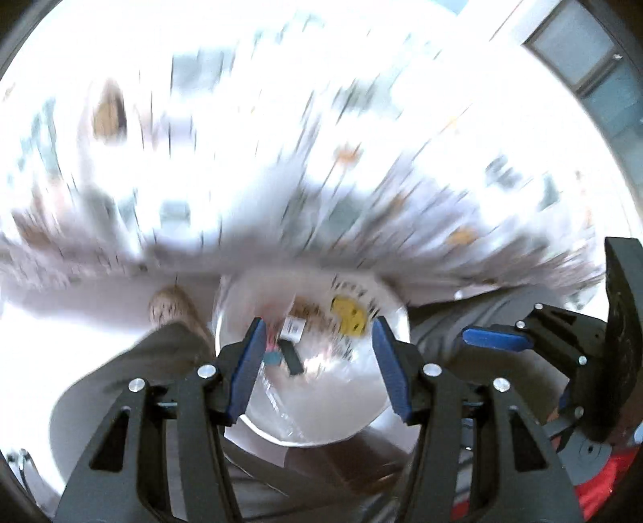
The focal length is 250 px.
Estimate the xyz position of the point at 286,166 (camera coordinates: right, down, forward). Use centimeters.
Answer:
(-1.4, -4.3, 10.2)

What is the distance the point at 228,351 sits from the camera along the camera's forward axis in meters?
0.088

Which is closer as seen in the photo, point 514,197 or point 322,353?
point 514,197

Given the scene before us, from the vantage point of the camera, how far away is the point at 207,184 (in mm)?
102

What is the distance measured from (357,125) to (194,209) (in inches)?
3.40

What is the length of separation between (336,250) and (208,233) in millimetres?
76

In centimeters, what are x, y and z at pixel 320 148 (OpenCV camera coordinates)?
(0.1, -5.1, 9.9)

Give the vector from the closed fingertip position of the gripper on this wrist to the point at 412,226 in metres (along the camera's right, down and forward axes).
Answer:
(0.055, -0.057, 0.004)

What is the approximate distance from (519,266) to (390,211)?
0.613ft

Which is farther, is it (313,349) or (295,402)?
(313,349)

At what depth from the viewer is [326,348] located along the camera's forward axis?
50.1 cm

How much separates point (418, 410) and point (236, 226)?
11.2cm

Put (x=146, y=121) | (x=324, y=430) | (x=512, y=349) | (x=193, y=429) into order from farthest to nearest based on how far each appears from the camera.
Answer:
(x=324, y=430)
(x=512, y=349)
(x=146, y=121)
(x=193, y=429)

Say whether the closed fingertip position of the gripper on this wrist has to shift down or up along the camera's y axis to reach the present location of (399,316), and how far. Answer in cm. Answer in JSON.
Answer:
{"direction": "down", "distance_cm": 3.7}

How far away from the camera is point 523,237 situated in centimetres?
14.6

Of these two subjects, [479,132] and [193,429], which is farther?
[479,132]

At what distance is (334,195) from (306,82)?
55 mm

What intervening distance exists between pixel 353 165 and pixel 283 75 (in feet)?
0.173

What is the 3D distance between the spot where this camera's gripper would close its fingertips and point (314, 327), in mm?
399

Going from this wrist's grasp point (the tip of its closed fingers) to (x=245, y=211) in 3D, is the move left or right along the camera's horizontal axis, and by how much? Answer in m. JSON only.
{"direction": "left", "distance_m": 0.035}

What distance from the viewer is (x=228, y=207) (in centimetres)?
11.1

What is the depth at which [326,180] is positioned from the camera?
0.355 feet

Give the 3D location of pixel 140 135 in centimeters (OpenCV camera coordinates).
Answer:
(-8.5, -6.2, 8.3)

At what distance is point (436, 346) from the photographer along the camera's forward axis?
14.93 inches

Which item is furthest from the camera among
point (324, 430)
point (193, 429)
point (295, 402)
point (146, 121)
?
point (295, 402)

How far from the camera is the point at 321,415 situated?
306mm

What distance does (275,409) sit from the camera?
284 millimetres
